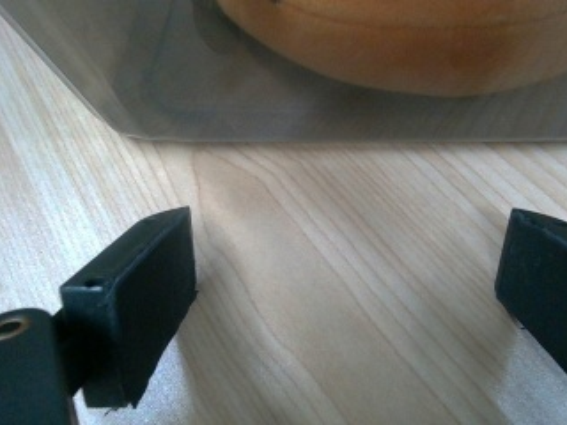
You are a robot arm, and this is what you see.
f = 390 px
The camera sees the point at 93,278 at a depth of 63 mm.
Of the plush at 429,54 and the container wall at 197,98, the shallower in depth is the plush.
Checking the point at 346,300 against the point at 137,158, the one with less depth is the point at 346,300.
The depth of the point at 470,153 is 117 mm.
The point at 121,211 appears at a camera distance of 116 mm.
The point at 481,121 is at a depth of 108 mm.
